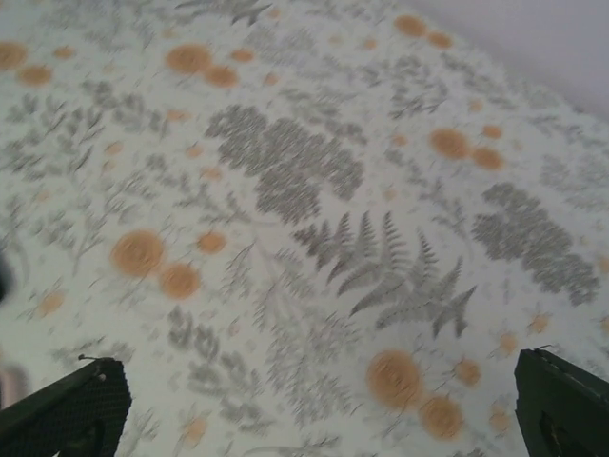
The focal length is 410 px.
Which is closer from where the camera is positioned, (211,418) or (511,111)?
(211,418)

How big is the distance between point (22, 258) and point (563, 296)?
0.432 m

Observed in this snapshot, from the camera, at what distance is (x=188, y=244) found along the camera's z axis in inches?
12.83

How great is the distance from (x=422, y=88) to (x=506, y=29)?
0.126 meters

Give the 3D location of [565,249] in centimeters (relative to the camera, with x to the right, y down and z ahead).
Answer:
(23.6, 1.9, 35.9)

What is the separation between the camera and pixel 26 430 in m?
0.066

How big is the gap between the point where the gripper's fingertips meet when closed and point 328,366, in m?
0.207

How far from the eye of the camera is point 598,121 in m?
0.444

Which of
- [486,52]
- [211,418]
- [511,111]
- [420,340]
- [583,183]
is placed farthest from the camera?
[486,52]

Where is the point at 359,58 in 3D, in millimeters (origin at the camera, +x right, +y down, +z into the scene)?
(61, -188, 452)

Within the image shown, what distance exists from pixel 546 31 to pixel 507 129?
4.58 inches

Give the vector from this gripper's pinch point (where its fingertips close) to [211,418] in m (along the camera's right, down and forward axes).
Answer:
(-0.066, 0.090, 0.173)

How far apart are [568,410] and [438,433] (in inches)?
9.21

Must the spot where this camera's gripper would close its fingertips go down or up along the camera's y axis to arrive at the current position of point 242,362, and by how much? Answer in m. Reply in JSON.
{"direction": "down", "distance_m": 0.059}

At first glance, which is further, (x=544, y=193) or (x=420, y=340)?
(x=544, y=193)

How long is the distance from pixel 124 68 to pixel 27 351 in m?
0.276

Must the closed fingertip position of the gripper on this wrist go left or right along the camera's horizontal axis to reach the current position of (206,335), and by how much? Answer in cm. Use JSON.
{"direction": "left", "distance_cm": 7.5}

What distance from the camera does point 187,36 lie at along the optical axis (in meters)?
0.440

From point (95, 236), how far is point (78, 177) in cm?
6.0

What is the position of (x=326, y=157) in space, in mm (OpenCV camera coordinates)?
(21, -66, 381)

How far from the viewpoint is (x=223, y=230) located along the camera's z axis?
0.334 m

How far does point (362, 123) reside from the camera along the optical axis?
406mm

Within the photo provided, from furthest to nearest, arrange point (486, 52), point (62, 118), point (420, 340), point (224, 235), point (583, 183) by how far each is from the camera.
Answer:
point (486, 52)
point (583, 183)
point (62, 118)
point (224, 235)
point (420, 340)

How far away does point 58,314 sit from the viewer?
0.291m

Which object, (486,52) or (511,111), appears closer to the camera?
(511,111)

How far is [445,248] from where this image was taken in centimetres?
34.8

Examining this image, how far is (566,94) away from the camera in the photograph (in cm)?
45.7
